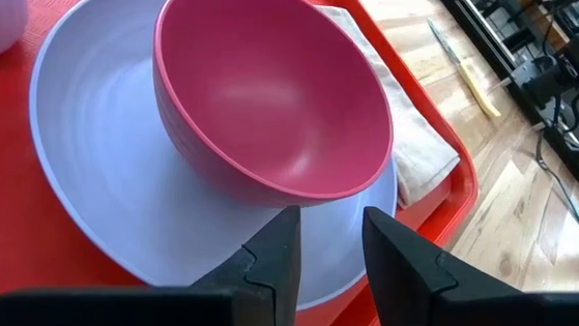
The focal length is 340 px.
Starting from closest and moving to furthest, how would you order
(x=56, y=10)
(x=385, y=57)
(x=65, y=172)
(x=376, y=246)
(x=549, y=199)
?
(x=376, y=246), (x=65, y=172), (x=56, y=10), (x=385, y=57), (x=549, y=199)

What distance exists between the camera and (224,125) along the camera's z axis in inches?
9.24

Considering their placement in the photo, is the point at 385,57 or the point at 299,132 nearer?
the point at 299,132

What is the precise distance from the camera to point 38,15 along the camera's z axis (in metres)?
0.222

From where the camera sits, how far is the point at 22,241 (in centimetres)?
17.0

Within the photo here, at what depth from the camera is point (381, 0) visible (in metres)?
0.527

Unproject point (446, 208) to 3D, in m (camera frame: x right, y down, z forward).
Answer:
(0.167, 0.048, 0.346)

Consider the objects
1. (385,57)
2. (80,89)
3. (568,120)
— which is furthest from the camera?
(568,120)

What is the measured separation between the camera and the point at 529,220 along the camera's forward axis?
45.7 centimetres

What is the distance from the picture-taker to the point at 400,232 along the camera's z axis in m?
0.082

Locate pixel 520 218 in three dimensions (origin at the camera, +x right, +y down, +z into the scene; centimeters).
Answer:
(32.0, 7.8, 44.6)

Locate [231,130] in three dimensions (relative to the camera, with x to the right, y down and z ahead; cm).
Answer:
(-4.0, -2.2, 23.7)

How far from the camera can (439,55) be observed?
0.551m

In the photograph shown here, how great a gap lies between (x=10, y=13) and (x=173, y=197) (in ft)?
0.415

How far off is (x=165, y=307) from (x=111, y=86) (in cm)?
22.1

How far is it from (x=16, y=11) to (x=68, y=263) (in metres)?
0.135

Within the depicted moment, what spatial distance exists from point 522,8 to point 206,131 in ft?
5.927

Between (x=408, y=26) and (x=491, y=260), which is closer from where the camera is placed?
(x=491, y=260)

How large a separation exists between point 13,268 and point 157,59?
121mm

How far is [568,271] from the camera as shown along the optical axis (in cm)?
44.6

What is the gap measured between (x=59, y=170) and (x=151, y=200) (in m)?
0.051

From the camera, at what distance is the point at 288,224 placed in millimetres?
90

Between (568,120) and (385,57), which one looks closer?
(385,57)
